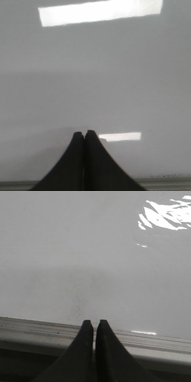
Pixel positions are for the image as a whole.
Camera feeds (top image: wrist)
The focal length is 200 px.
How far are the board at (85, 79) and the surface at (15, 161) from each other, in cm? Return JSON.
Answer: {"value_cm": 9.1}
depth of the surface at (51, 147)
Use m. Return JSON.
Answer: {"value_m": 0.172}
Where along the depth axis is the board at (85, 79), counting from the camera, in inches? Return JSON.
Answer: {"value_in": 6.4}
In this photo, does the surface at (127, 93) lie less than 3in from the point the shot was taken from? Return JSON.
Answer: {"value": false}
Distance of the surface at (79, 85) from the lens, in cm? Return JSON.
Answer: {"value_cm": 16.3}
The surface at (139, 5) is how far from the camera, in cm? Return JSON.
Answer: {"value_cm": 16.6}
